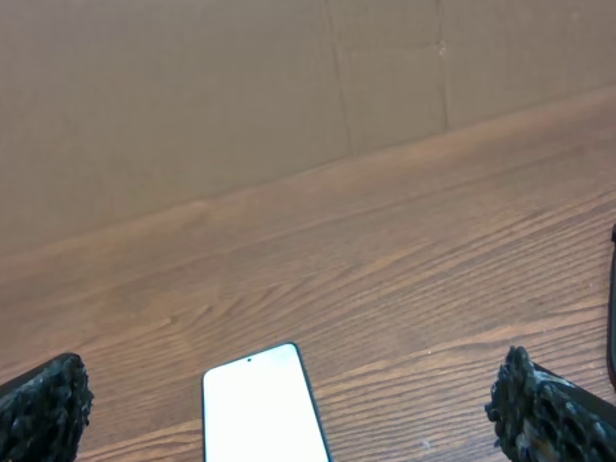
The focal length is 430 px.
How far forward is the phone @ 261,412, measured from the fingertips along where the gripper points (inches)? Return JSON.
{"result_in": 5.0}

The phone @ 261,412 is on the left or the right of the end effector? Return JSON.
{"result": "left"}

